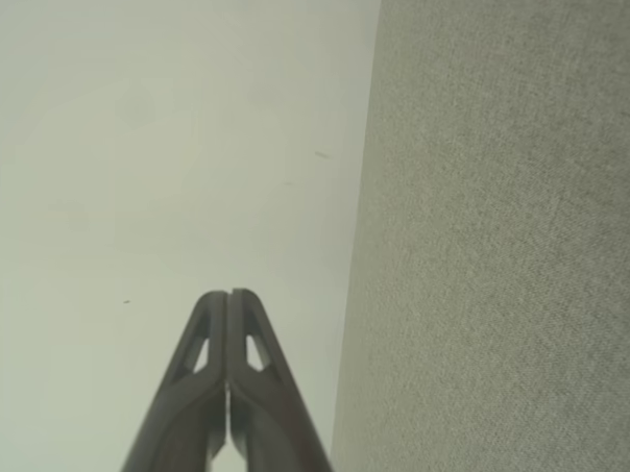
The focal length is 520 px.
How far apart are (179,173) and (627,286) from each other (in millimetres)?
413

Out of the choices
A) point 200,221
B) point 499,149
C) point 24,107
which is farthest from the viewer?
point 200,221

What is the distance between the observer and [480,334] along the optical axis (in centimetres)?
25.0

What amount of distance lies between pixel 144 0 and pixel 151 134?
4.44 inches

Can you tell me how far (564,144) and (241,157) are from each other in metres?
0.36

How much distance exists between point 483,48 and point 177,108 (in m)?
0.31

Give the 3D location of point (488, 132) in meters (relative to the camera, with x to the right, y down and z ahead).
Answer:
(0.078, -0.046, 0.250)

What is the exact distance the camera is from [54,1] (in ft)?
1.40

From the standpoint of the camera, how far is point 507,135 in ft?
0.77

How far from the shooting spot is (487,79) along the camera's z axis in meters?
0.25

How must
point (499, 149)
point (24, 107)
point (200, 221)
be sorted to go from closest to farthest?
point (499, 149), point (24, 107), point (200, 221)

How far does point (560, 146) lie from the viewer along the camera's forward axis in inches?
7.91

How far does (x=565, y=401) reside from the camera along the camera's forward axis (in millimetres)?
194

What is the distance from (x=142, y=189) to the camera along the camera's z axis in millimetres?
497

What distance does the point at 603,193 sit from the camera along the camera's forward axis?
18.0 cm

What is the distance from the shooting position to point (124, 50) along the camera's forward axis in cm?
45.6

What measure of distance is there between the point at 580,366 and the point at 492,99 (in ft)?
0.40

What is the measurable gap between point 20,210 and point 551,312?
18.06 inches

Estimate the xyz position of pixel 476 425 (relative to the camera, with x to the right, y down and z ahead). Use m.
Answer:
(0.078, 0.092, 0.251)

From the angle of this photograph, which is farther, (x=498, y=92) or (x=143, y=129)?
(x=143, y=129)

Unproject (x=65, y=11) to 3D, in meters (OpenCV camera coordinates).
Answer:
(-0.213, -0.192, 0.432)

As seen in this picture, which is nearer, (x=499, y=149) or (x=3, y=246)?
(x=499, y=149)
